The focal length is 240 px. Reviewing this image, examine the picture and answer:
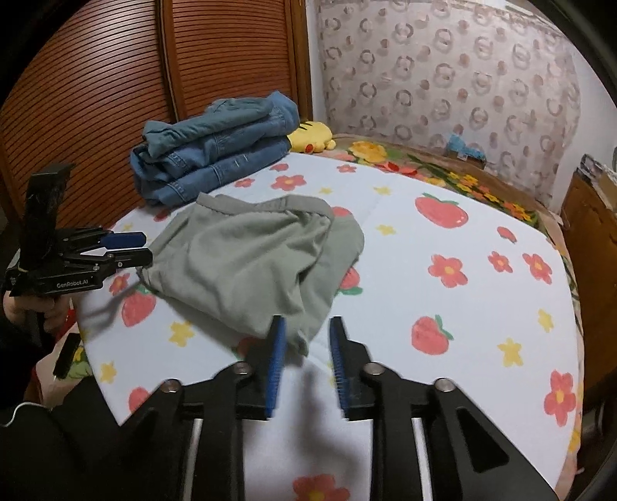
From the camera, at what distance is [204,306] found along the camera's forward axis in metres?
0.177

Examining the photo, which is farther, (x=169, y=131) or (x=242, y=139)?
(x=242, y=139)

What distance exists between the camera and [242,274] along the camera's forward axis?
0.600 feet

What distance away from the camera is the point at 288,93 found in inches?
41.22

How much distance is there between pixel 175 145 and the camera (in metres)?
0.287

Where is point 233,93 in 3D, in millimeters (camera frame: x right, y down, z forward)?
(-300, -711, 792)

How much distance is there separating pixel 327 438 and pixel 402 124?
83.28 inches

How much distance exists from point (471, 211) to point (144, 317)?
42.2cm

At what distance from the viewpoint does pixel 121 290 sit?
0.223 metres

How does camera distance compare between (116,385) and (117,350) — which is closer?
(116,385)

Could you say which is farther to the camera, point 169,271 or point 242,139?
point 242,139

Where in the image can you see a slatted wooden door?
[116,77]

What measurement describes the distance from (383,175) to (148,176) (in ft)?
1.232

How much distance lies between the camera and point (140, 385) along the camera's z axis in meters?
0.145

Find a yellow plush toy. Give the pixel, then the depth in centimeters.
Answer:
(312, 135), 104.0 centimeters

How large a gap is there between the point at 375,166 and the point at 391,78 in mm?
1137

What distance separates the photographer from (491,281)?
194 millimetres

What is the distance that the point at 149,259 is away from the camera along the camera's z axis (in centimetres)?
21.5

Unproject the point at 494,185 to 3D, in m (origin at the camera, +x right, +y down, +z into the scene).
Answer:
(0.962, -0.402, 0.904)
